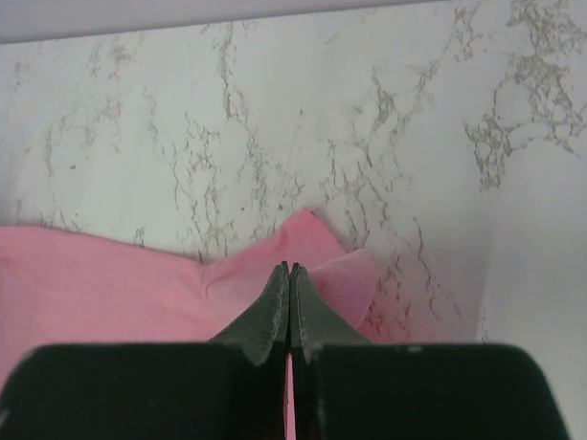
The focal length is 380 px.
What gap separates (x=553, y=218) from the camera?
222 mm

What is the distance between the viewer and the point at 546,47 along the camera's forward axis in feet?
0.786

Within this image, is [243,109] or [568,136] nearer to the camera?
[568,136]

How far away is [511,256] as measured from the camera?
0.750 ft

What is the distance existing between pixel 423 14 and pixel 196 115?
219 millimetres

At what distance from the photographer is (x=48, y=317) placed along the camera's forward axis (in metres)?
0.423

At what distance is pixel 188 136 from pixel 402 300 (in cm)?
25.4

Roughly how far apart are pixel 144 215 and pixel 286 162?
166 millimetres

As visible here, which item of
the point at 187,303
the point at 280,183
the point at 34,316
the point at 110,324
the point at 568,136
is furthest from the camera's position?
the point at 34,316

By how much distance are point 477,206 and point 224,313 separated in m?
0.205

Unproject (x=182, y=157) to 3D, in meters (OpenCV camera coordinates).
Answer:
(-0.109, -0.062, 0.370)

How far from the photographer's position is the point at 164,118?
1.281 ft

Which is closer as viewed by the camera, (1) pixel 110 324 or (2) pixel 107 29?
(1) pixel 110 324

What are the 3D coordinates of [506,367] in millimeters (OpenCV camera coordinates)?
(19, 13, 33)

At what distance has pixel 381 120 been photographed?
0.925ft

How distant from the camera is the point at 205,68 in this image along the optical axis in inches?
14.78

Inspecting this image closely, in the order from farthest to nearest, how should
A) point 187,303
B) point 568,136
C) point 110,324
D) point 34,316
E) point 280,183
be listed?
point 34,316 > point 110,324 > point 187,303 > point 280,183 > point 568,136

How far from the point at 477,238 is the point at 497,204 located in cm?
2.5

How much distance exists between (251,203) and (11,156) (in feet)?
1.351

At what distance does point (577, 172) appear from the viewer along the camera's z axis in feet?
0.723

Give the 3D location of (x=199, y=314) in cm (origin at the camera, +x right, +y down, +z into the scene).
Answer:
(-8.2, 8.3, 32.7)

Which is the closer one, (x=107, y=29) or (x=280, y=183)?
(x=280, y=183)

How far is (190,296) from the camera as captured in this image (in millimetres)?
336
